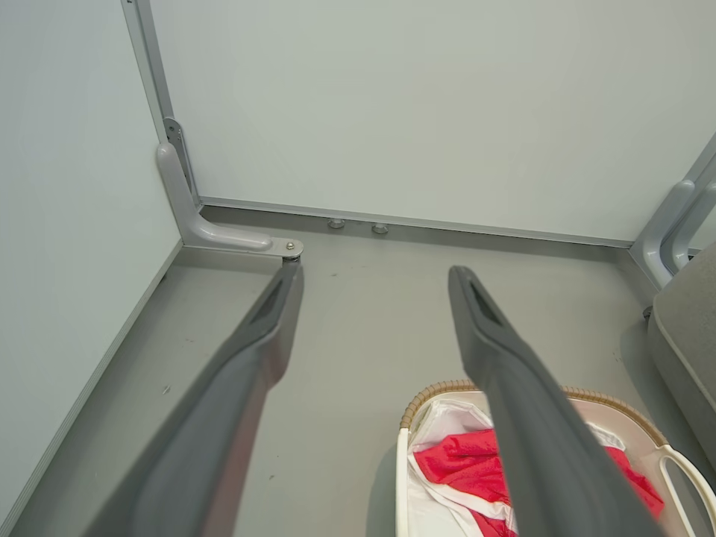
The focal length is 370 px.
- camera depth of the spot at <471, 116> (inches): 23.6
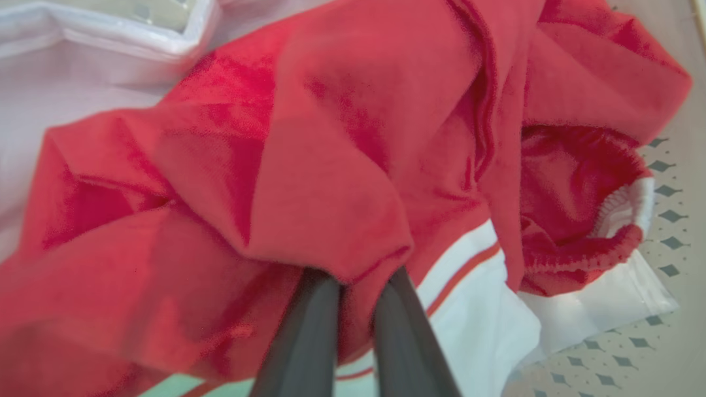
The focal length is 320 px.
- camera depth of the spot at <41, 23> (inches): 2.9
